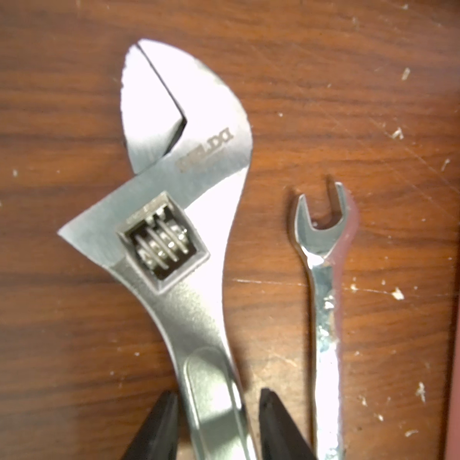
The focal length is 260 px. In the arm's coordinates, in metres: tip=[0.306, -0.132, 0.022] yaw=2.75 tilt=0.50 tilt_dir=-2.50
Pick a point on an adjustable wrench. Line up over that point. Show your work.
Adjustable wrench: pixel (189, 179)
Spot straight below the gripper: (215, 389)
Error right in the picture: about -0.011 m
Error up in the picture: about 0.070 m
Picture right, in the arm's axes = (cos(yaw), sin(yaw)) = (cos(2.75), sin(2.75)) = (-0.924, 0.382)
Picture up, in the arm's axes = (-sin(yaw), cos(yaw)) = (-0.382, -0.924)
Move = error right * picture right + error up * picture up = -0.011 * (-0.924, 0.382) + 0.070 * (-0.382, -0.924) = (-0.017, -0.069) m
Target = tip + move = (0.306, -0.132) + (-0.017, -0.069) = (0.289, -0.201) m
Distance to move = sqrt((-0.017)^2 + (-0.069)^2) = 0.071 m
Lined up before the move (within 0.02 m)? 0.071 >= 0.02, so no
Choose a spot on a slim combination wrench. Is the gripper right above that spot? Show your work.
Slim combination wrench: pixel (326, 310)
Spot straight below the gripper: (215, 389)
Error right in the picture: about 0.047 m
Error up in the picture: about 0.024 m
Picture right, in the arm's axes = (cos(yaw), sin(yaw)) = (cos(2.75), sin(2.75)) = (-0.924, 0.382)
Picture up, in the arm's axes = (-sin(yaw), cos(yaw)) = (-0.382, -0.924)
Move = error right * picture right + error up * picture up = 0.047 * (-0.924, 0.382) + 0.024 * (-0.382, -0.924) = (-0.053, -0.004) m
Target = tip + move = (0.306, -0.132) + (-0.053, -0.004) = (0.253, -0.136) m
Distance to move = sqrt((-0.053)^2 + (-0.004)^2) = 0.053 m
Lined up (within 0.02 m)? 0.053 >= 0.02, so no
